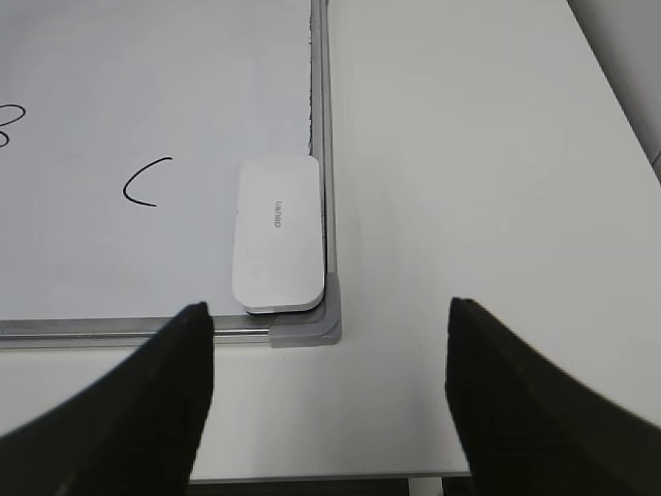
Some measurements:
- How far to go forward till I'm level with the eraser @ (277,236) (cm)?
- Around 24.7 centimeters
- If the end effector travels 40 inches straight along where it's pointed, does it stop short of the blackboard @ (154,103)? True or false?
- False
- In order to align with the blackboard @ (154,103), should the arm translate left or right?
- Left
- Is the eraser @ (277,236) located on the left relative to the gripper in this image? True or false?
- True
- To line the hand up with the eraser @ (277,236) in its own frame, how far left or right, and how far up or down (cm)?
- Left: 3.4 centimeters / down: 8.9 centimeters
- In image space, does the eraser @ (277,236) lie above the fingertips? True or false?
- True
